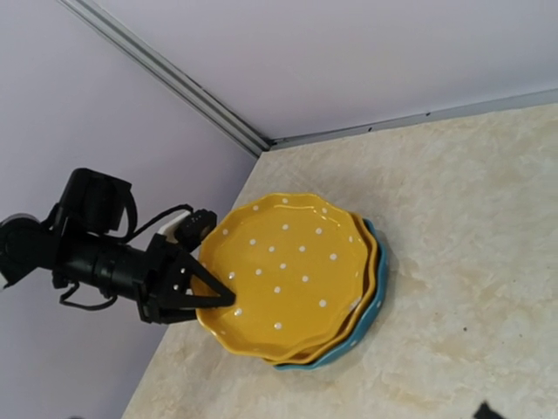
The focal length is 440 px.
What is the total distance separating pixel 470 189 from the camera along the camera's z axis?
44.0 centimetres

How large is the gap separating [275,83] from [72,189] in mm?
379

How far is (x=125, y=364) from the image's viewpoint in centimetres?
74.6

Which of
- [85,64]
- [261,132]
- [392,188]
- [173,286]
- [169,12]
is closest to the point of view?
[173,286]

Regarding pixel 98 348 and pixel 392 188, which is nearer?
pixel 392 188

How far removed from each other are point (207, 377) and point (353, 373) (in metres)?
0.251

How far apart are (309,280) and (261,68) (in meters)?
0.377

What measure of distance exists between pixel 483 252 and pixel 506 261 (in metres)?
0.026

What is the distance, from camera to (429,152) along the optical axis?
1.698 ft

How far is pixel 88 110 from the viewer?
0.728m

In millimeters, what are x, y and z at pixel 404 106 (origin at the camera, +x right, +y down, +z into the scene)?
(184, -147, 609)

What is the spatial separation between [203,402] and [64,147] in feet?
1.531

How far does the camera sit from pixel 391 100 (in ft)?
2.005

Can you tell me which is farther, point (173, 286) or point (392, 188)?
point (392, 188)

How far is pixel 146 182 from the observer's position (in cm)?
78.7

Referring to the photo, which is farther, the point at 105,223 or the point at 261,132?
the point at 261,132

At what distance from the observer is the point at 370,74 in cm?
58.3

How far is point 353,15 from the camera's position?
502 mm

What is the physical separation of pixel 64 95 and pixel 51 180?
14.7 centimetres

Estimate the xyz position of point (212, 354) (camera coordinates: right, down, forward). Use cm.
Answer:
(-8.9, 20.7, 61.6)

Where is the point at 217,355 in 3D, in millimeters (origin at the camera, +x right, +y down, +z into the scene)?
(-80, 205, 607)

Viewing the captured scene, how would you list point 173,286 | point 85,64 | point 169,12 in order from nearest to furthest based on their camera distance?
point 173,286
point 169,12
point 85,64

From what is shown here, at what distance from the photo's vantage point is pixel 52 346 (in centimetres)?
67.5
